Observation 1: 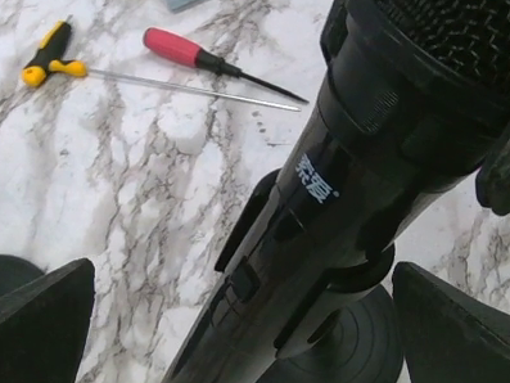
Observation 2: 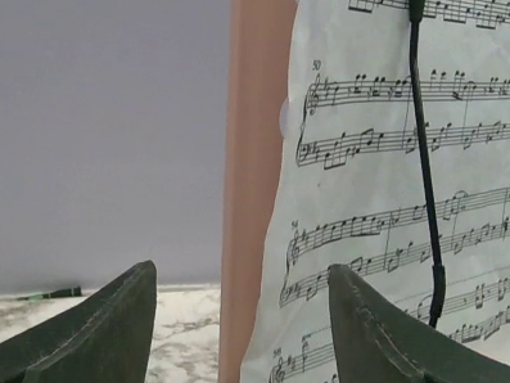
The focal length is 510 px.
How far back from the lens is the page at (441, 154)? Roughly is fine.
About 23 cm.

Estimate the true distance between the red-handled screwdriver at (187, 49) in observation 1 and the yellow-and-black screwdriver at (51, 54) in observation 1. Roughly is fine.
About 13 cm.

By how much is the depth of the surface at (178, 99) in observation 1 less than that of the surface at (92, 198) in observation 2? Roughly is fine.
29 cm.

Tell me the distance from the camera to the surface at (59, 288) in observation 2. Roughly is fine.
About 82 cm.

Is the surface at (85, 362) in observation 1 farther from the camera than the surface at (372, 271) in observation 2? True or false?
True.

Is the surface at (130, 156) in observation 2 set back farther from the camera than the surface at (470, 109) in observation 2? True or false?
True.

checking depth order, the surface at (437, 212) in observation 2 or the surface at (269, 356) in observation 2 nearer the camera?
The surface at (269, 356) in observation 2.

